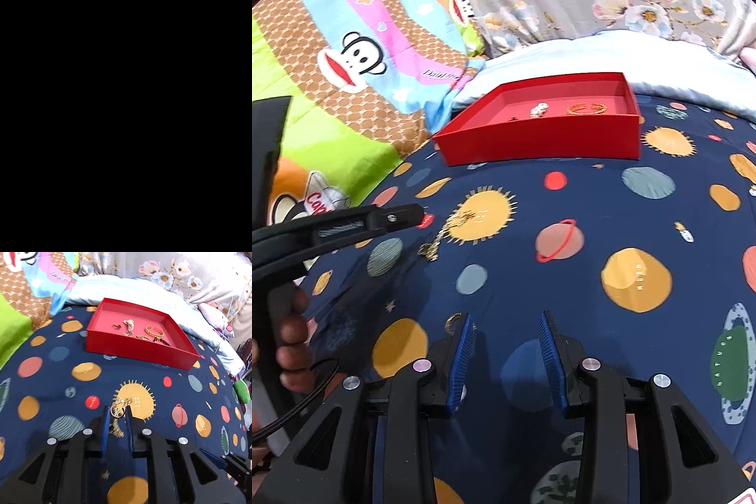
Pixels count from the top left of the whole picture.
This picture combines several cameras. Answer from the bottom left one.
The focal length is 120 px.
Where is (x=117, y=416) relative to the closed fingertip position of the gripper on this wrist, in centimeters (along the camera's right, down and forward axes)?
(-0.1, 1.8, 2.6)

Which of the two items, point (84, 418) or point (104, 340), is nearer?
point (84, 418)

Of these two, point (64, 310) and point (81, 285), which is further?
point (81, 285)

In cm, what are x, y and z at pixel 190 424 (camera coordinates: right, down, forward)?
(11.7, 8.1, 17.9)

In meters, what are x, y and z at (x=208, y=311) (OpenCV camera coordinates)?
(0.808, -0.633, 0.809)

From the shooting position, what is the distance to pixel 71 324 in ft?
0.876

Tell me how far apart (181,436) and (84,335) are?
276 mm

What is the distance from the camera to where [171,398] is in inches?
7.96

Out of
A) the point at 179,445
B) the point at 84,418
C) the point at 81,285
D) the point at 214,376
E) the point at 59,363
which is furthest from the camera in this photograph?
the point at 81,285

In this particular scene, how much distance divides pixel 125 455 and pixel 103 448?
8.5 centimetres

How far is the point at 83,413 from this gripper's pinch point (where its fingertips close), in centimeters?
5.0

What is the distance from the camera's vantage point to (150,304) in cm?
44.7

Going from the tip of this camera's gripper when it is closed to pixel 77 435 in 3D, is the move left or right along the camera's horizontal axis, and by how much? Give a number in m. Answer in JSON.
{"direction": "left", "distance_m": 0.021}

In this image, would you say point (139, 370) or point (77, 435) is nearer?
point (77, 435)

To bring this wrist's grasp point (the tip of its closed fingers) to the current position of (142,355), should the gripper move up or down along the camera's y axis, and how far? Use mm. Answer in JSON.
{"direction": "up", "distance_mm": 78}

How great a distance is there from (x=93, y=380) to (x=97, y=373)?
1.6 centimetres

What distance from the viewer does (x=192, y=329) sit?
1.408ft

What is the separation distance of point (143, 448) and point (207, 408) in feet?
0.727

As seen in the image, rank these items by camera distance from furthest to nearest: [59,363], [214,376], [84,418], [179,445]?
[214,376]
[59,363]
[84,418]
[179,445]

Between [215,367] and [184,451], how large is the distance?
1.405 feet

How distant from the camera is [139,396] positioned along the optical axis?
187mm

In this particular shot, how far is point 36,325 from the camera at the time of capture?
227 millimetres

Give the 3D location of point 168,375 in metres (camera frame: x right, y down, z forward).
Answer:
(0.087, -0.005, 0.232)

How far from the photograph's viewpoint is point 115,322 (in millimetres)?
317

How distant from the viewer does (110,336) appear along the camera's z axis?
0.623 ft

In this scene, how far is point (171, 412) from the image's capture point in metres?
0.185

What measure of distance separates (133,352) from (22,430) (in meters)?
0.223
